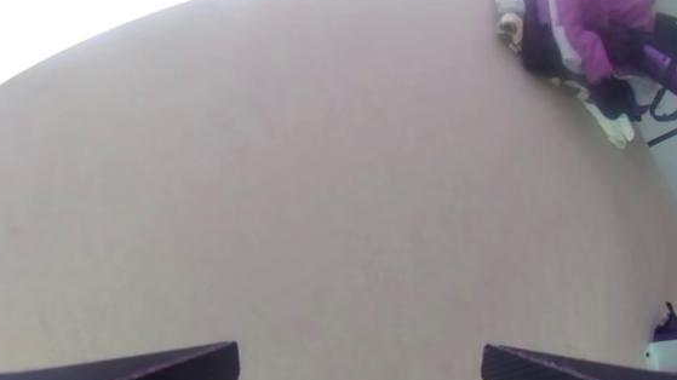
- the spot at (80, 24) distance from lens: 13.4 inches.
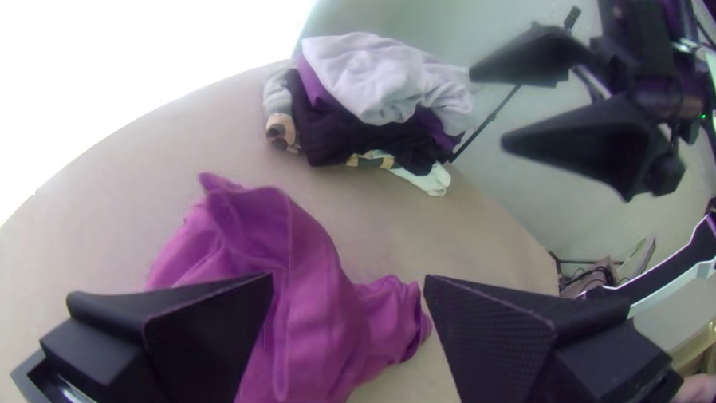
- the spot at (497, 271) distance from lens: 15.2 inches.
